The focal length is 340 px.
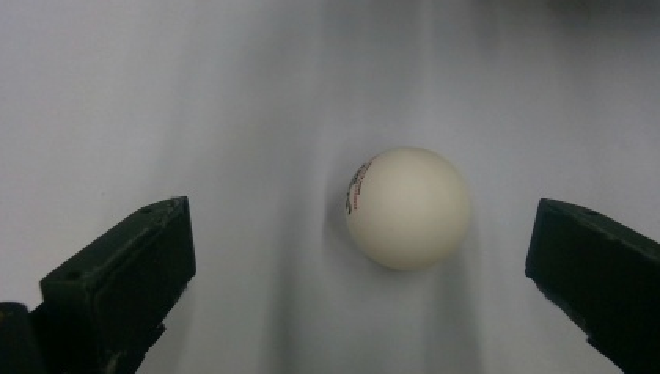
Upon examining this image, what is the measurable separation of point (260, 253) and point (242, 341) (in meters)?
0.032

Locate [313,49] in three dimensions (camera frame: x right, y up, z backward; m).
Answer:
(-0.008, 0.067, -0.166)

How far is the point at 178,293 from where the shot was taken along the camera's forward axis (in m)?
0.075

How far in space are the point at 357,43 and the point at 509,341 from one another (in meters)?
0.141

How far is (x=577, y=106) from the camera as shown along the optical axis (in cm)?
14.4

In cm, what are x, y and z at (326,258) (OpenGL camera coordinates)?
(-0.2, -2.8, -13.2)

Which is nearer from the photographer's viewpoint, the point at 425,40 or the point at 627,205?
the point at 627,205

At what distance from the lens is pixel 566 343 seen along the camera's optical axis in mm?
115

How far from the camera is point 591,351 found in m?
0.114

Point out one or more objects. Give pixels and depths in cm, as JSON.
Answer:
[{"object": "ping-pong ball", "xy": [406, 208], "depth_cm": 9.7}]

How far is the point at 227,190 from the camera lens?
14.5 centimetres

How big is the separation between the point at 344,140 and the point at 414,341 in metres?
0.083

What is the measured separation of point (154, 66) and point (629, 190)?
0.712ft

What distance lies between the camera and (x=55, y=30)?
18.6cm

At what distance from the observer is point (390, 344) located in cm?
12.0

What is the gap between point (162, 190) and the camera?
148 mm

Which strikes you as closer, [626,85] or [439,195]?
[439,195]

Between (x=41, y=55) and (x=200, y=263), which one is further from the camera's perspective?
(x=41, y=55)
